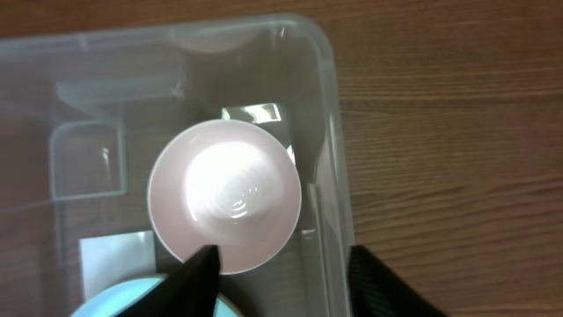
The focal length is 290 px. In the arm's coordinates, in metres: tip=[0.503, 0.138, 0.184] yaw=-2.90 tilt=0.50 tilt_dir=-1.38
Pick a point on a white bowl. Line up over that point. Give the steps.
White bowl: at (225, 186)
Going straight down, the gripper lands at: (274, 213)
Gap right in the image: about -0.040 m
Gap up in the image: about 0.021 m
Image right, in the arm's axes = (cos(yaw), sin(yaw)) = (cos(-2.90), sin(-2.90)) = (-0.971, -0.239)
Image up, in the arm's axes = (-sin(yaw), cos(yaw)) = (0.239, -0.971)
Move = gap right * image right + gap up * image up = -0.040 * (-0.971, -0.239) + 0.021 * (0.239, -0.971) = (0.044, -0.011) m
New position = tip + move = (0.503, 0.138) + (0.044, -0.011) = (0.547, 0.127) m
Distance to move = sqrt(0.044^2 + (-0.011)^2) = 0.045 m
Lined up before the move (within 0.02 m)? 0.045 >= 0.02, so no
